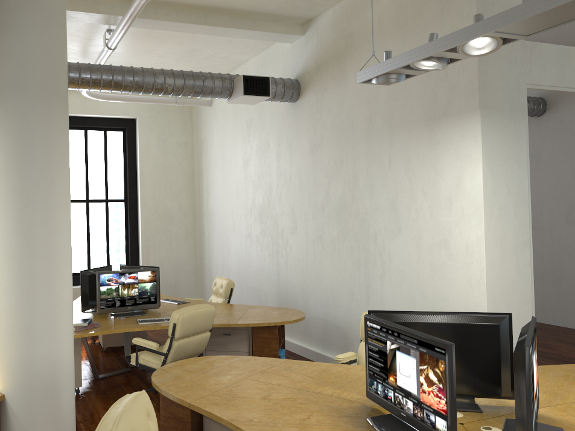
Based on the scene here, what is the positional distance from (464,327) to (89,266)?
8274 mm

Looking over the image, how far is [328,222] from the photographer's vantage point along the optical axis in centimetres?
689

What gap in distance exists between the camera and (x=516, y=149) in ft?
17.0

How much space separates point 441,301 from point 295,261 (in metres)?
2.58

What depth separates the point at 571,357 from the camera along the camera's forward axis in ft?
25.1

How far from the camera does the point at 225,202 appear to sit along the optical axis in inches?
376

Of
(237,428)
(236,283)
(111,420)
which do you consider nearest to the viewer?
(111,420)

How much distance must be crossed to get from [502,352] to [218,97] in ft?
15.4

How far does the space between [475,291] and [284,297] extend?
330cm

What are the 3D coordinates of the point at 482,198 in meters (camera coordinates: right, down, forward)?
(1.63, -0.15, 4.97)

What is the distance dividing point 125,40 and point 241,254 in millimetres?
3908

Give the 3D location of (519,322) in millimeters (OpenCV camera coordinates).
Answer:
(1993, 941, 5158)

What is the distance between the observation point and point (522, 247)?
17.0 ft

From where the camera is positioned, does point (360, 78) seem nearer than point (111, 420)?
No

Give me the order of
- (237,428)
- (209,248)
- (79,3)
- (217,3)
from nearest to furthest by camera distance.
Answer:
(237,428), (79,3), (217,3), (209,248)

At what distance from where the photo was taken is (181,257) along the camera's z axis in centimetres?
1074

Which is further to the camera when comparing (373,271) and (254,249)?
(254,249)

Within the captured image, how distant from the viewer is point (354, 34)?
6.38 meters

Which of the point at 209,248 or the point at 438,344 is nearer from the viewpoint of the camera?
the point at 438,344

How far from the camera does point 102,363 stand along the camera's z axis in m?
6.80

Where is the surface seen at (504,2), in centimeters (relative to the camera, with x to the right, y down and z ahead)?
(187, -188, 513)

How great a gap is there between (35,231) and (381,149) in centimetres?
387

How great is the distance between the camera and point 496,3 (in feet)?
16.7
